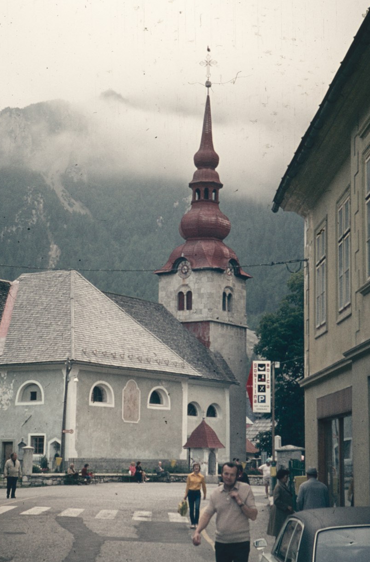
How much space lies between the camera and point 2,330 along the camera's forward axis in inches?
2175

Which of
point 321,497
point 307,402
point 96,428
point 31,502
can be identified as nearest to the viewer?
point 321,497

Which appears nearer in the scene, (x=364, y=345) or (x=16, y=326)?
(x=364, y=345)

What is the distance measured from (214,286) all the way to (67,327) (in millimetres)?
18747

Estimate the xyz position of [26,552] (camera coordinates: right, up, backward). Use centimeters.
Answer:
(-260, -444, -1487)

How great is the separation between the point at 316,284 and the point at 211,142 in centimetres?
5315

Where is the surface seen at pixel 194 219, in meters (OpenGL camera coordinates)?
(0.77, 4.74, -70.87)

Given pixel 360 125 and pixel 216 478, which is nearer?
pixel 360 125

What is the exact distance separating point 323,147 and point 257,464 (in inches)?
2348

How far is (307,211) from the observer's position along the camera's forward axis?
72.1 feet

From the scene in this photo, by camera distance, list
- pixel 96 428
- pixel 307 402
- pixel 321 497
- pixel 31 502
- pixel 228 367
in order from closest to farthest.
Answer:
pixel 321 497, pixel 307 402, pixel 31 502, pixel 96 428, pixel 228 367

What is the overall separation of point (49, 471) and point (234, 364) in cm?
2417

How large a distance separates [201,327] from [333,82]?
54.7 metres

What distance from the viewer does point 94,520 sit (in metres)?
21.5

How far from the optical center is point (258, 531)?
2092 centimetres

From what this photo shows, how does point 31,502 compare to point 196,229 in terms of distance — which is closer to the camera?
point 31,502

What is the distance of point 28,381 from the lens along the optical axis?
171ft

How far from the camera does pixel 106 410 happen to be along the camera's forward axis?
5266cm

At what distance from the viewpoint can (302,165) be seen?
1897 centimetres

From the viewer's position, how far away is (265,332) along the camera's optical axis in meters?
62.1

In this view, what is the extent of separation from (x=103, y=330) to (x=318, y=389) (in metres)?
35.9

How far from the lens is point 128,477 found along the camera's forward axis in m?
46.9

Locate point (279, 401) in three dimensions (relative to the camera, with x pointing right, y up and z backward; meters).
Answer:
(6.29, -8.06, -60.76)
